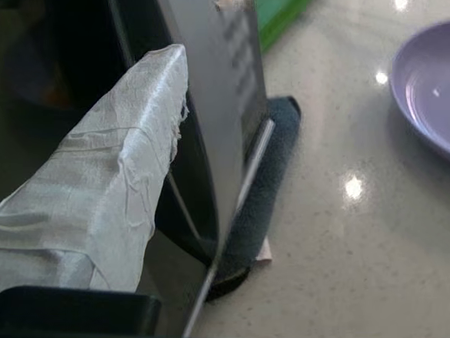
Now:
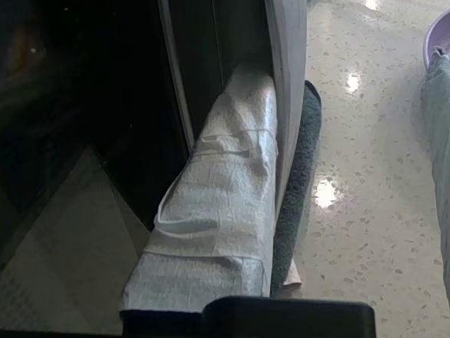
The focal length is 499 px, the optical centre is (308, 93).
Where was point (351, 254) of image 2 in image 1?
[314, 237]
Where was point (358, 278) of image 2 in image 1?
[316, 256]
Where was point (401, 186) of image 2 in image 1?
[360, 185]
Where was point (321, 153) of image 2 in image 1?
[299, 157]
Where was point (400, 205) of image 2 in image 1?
[357, 200]
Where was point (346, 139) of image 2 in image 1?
[321, 145]
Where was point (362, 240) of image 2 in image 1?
[323, 227]
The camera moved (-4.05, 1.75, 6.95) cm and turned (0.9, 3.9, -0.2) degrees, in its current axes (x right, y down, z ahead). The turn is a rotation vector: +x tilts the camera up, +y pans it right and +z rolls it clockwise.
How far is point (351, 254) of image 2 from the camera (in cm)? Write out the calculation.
Match in image 1: (314, 237)
Lens distortion: small
With the camera's turn undone = (314, 237) rotated by (-0.9, -3.9, 0.2) degrees = (279, 246)
Disparity in x = 279 - 351 = -72 px
Pixels from centre = 279 - 308 = -29 px
Depth = (focal length * move right - pixels from centre * move ahead) / disparity = (499 * (-4.05) - (-29) * 6.95) / (-72) = (-2020.95 - (-201.55)) / (-72) = -1819.4 / (-72) = 25.3 cm
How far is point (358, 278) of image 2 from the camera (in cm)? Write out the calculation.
Match in image 1: (316, 256)
Lens distortion: small
With the camera's turn undone = (316, 256) rotated by (-0.9, -3.9, 0.2) degrees = (281, 265)
Disparity in x = 281 - 358 = -77 px
Pixels from centre = 281 - 308 = -27 px
Depth = (focal length * move right - pixels from centre * move ahead) / disparity = (499 * (-4.05) - (-27) * 6.95) / (-77) = (-2020.95 - (-187.65)) / (-77) = -1833.3 / (-77) = 23.8 cm
